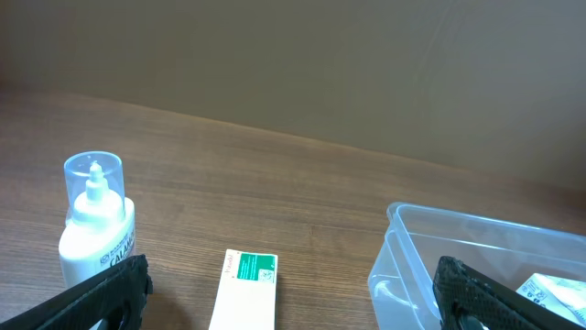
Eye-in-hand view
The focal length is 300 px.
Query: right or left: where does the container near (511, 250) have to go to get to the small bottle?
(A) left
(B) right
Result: (A)
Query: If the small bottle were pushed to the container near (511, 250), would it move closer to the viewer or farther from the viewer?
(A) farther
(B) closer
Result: (A)
